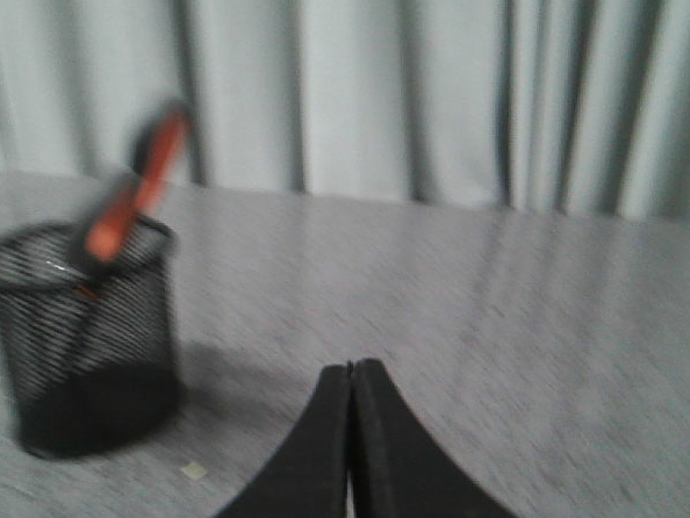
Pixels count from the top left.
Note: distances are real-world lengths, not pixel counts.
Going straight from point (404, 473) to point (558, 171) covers 61.1 centimeters.
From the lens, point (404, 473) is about 7.4 centimeters away.
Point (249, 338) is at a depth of 37.7 centimeters.
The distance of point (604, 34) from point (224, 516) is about 61.8 centimeters.
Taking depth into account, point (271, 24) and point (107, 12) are 20.2 centimeters apart.
